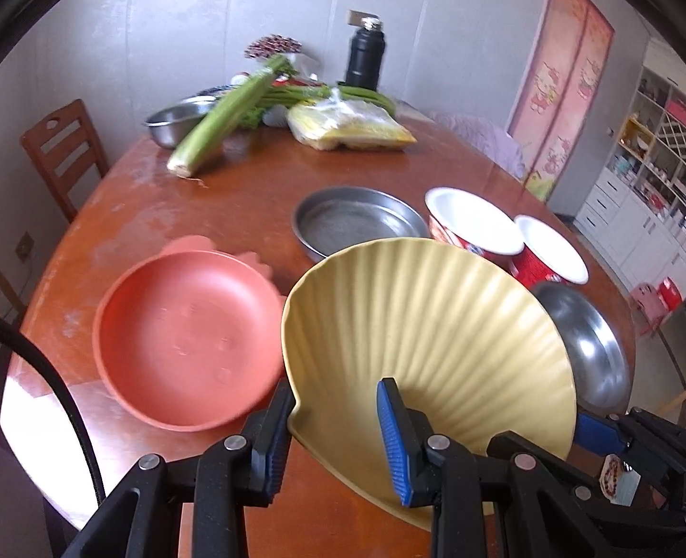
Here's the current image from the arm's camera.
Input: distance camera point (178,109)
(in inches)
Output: 18.3 inches from the camera.
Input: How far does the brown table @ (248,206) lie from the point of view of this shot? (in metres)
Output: Around 0.321 metres.
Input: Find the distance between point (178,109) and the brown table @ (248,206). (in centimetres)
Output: Just about 38.7 centimetres.
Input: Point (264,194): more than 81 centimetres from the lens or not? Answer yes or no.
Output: No
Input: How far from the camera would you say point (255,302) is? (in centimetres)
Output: Roughly 20.5 centimetres from the viewpoint.
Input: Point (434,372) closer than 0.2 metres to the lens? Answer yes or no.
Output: Yes
